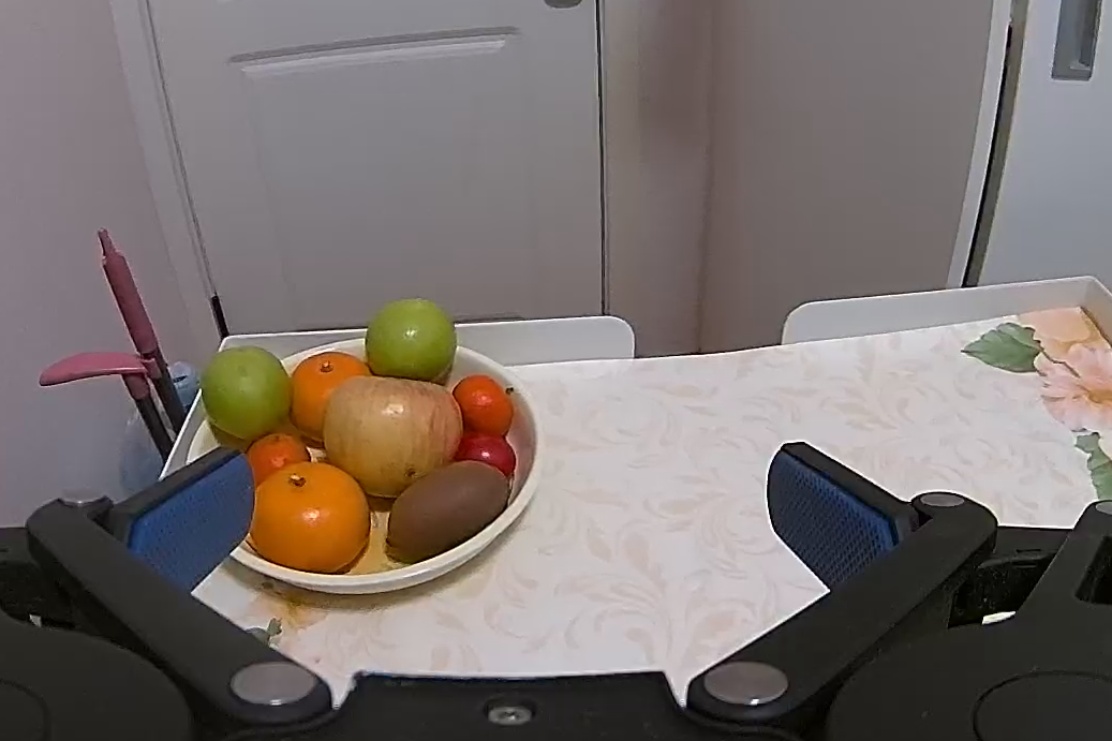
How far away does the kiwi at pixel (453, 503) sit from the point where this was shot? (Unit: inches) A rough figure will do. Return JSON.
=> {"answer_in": 15}
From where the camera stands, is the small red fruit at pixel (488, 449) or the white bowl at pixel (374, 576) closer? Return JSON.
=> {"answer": "white bowl"}
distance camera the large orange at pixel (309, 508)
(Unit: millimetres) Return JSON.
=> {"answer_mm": 366}
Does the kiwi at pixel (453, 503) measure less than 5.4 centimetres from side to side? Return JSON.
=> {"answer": true}
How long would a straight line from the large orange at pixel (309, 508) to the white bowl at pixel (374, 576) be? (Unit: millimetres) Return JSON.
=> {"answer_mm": 46}
